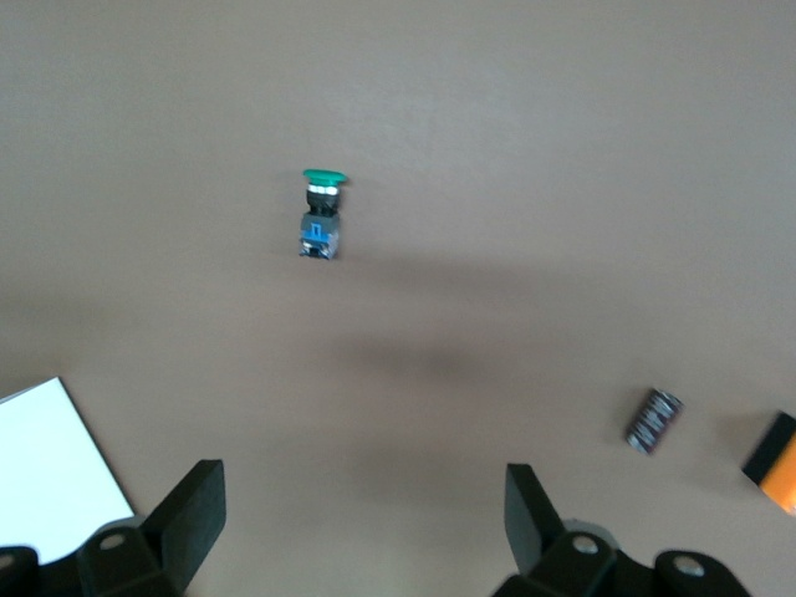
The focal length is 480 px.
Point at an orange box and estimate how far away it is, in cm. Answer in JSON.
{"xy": [776, 465], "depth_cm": 46.9}
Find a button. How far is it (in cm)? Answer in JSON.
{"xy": [320, 213], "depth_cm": 44.3}
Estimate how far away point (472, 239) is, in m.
0.464
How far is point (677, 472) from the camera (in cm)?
50.8
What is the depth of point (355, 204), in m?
0.464
